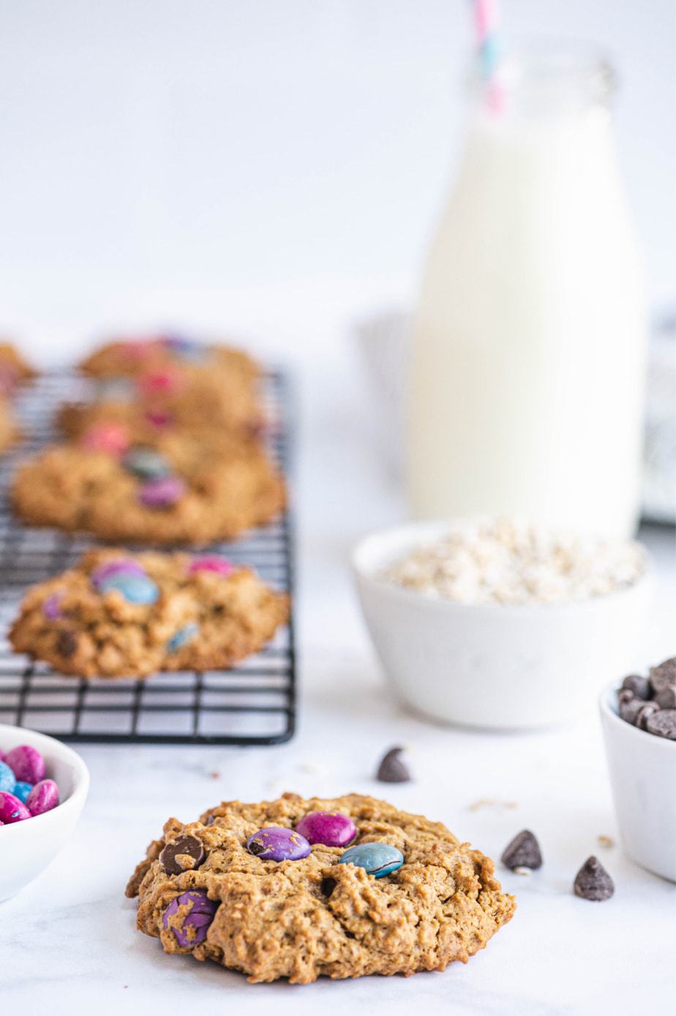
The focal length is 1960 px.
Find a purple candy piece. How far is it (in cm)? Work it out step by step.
Pixel: (328, 828)
Edges: (296, 826), (356, 831)
Span in the image = sqrt((356 - 296)^2 + (831 - 826)^2) = 60 px
Physical span: about 1.5 cm
Distance from the camera = focal length * physical span / span in the image = 1960 * 1.5 / 60 = 49.0 cm
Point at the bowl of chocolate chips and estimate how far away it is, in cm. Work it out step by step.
Pixel: (644, 764)
Edges: (639, 674), (652, 872)
Span in the image = sqrt((652 - 639)^2 + (872 - 674)^2) = 198 px
Physical span: about 4.9 cm
Distance from the camera = focal length * physical span / span in the image = 1960 * 4.9 / 198 = 48.5 cm
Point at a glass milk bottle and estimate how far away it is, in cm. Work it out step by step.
Pixel: (532, 317)
Edges: (524, 516), (549, 53)
Span in the image = sqrt((549 - 524)^2 + (516 - 53)^2) = 464 px
Physical span: about 15.9 cm
Distance from the camera = focal length * physical span / span in the image = 1960 * 15.9 / 464 = 67.2 cm
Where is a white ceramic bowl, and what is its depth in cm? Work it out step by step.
Pixel: (494, 644)
Edges: (364, 616), (626, 671)
Span in the image = sqrt((626 - 364)^2 + (671 - 616)^2) = 268 px
Physical span: about 7.6 cm
Distance from the camera = focal length * physical span / span in the image = 1960 * 7.6 / 268 = 55.6 cm
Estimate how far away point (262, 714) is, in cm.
58.3
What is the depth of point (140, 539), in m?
0.688
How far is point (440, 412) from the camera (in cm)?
69.0
